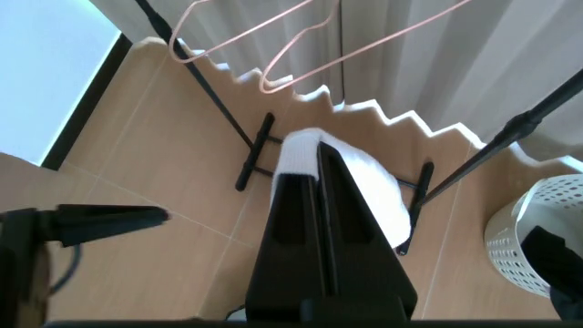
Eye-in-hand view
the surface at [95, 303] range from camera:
1.33m.
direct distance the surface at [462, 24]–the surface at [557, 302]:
0.79m.
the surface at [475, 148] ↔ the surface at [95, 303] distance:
1.81m.
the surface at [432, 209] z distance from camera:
1.21m.
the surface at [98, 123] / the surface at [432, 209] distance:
1.77m.
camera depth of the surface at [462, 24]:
0.80m.
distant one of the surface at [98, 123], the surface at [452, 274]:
The surface at [98, 123].
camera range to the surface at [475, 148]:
1.24m.
